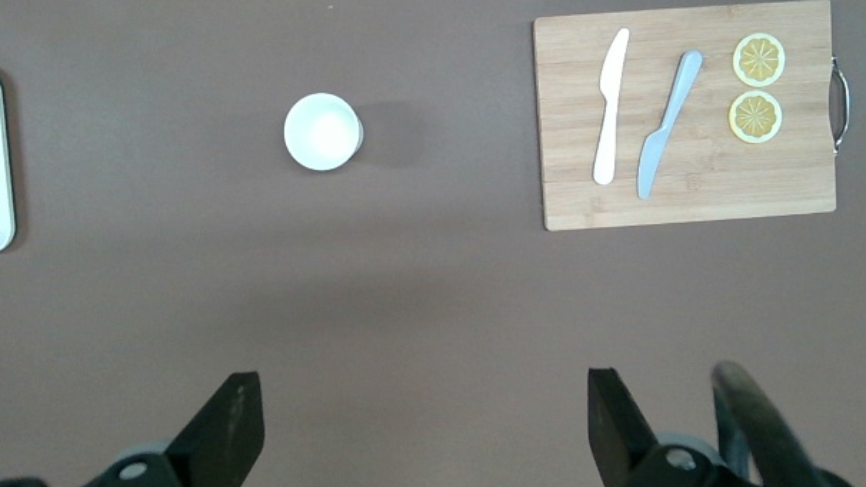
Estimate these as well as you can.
### camera image wise should i go up or down to be aiming at the cup
It has to go up to point at the cup.

### Left or right: which way must the jaws travel to line up with the cup?
Confirmed: left.

### How much reach is still needed along the approach axis to get level with the cup (inches)?
Roughly 16.3 inches ahead of the tips.

